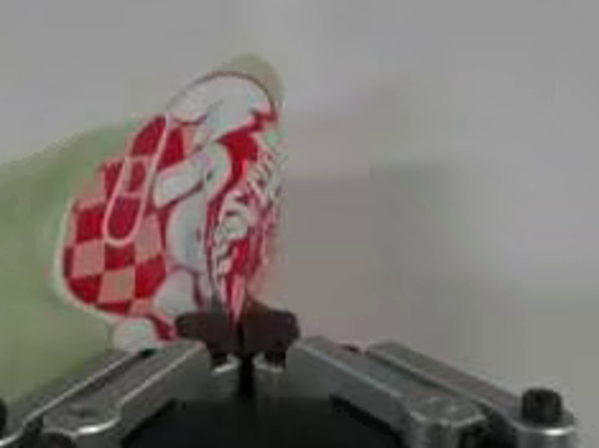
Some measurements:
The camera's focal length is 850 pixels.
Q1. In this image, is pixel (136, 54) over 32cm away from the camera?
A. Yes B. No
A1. A

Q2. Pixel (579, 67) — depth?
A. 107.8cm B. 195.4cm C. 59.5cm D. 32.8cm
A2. D

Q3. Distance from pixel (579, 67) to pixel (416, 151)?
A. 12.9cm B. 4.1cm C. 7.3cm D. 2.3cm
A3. C

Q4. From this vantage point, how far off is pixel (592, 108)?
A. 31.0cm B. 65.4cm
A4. A

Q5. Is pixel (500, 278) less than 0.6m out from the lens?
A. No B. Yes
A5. B

